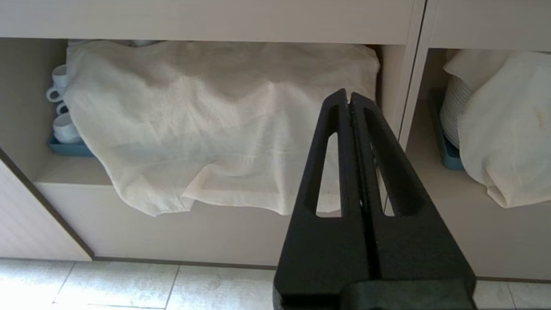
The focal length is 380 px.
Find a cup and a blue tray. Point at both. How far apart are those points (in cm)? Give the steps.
Cup: pixel (67, 136), depth: about 88.6 cm
Blue tray: pixel (449, 151), depth: about 87.8 cm
Offset in the image plane: about 90.6 cm
Depth offset = 88.6 - 87.8 = 0.8 cm
Distance = sqrt(offset in the image plane^2 + depth offset^2) = sqrt(90.6^2 + 0.8^2) = 90.6 cm
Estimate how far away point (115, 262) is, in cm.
112.4
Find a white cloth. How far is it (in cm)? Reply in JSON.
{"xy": [194, 111], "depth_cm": 80.3}
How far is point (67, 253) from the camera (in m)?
1.07
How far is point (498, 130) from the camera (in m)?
0.77
